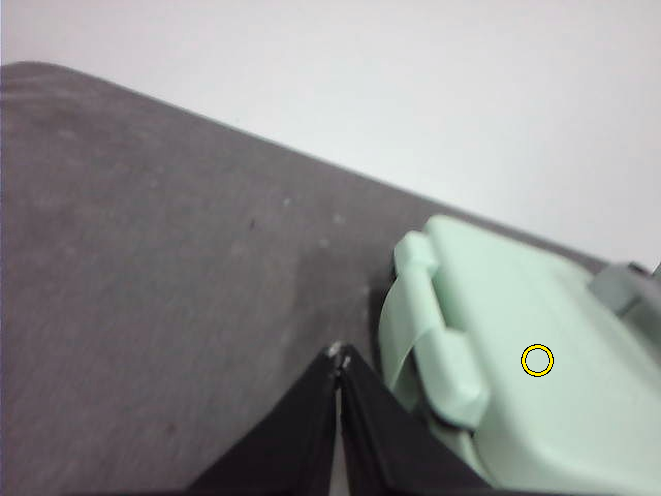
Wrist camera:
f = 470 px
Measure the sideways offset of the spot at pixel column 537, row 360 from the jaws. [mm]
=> 108 to the right
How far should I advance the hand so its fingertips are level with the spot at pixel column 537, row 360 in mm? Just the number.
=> 115
